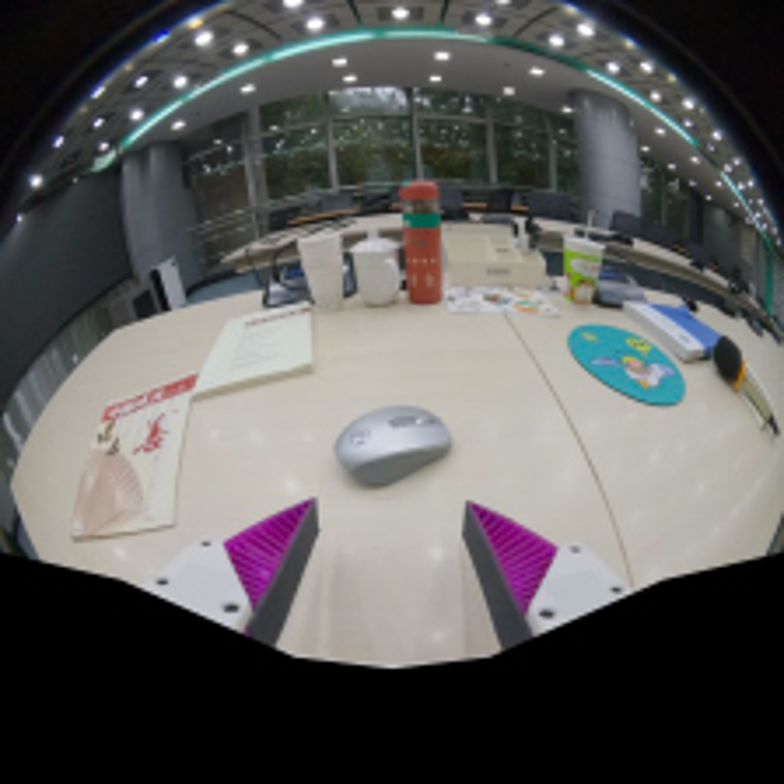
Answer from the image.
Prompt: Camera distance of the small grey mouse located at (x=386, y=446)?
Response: The camera sees the small grey mouse located at (x=386, y=446) at a depth of 0.237 meters.

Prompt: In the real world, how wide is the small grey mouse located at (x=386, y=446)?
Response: The real width of the small grey mouse located at (x=386, y=446) is roughly 0.087 meters.

